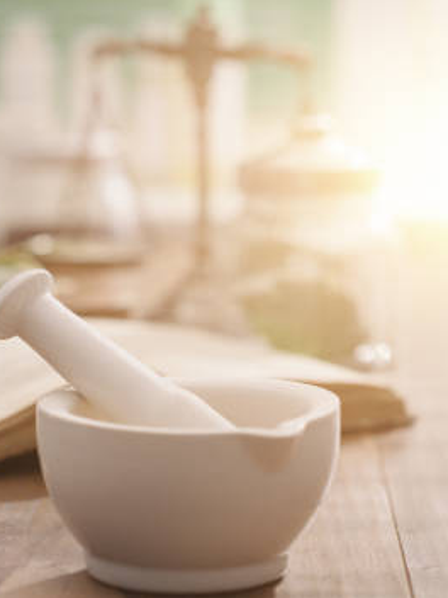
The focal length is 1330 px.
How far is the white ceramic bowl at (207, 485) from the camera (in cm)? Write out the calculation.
Edge pixels: (37, 447), (340, 447)
Actual size ≈ 14.6 cm
Apparent size = 340 − 37 = 303 px
Distance from the camera = focal length × actual size / apparent size = 1330 × 14.6 / 303 = 64.1 cm
